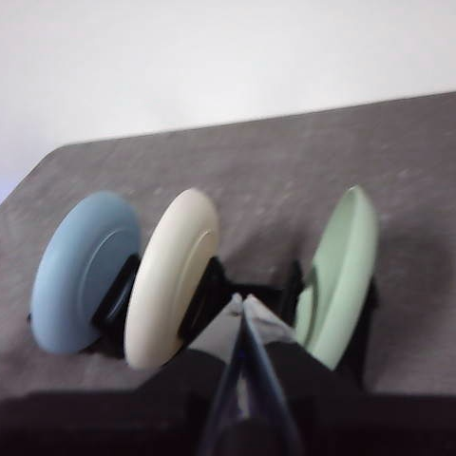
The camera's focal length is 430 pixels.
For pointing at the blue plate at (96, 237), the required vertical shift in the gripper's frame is down.
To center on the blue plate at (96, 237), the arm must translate left.
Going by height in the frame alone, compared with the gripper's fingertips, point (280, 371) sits lower.
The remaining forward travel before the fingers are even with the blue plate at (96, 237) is 31.5 centimeters.
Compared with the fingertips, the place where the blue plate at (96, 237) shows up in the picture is higher.
